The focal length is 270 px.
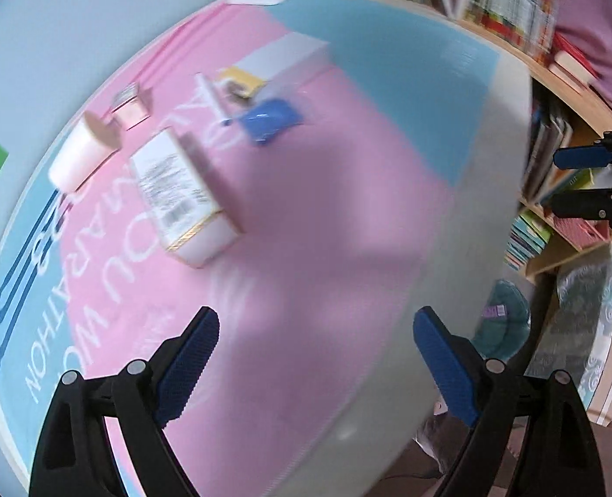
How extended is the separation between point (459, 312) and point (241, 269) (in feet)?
0.573

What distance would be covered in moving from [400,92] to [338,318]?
0.246m

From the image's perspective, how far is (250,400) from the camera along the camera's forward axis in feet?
0.577

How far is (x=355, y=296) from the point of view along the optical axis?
0.632ft

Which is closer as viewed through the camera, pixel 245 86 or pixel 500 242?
pixel 500 242

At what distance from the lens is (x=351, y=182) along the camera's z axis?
0.720 feet

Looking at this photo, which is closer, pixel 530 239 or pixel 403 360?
pixel 403 360

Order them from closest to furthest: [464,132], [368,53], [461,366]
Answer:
[461,366]
[464,132]
[368,53]

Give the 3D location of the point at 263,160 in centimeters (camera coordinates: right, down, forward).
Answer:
(-3.9, -8.0, 23.4)

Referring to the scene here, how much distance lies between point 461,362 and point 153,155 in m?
0.241

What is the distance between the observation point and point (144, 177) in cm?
18.2

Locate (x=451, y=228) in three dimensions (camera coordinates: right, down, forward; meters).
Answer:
(0.121, -0.017, 0.202)

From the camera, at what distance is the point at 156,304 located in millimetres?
203

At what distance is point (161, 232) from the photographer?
0.547 ft

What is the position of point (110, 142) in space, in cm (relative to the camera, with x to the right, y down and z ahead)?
(-24.1, -12.7, 24.5)

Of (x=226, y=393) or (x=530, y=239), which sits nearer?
(x=226, y=393)

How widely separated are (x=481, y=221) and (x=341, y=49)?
10.76 inches

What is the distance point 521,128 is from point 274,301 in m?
0.349

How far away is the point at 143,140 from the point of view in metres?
0.262

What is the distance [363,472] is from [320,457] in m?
0.038

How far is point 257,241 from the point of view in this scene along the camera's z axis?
0.211 metres

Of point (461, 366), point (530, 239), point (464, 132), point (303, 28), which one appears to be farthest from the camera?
point (530, 239)

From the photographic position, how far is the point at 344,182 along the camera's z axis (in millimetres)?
220
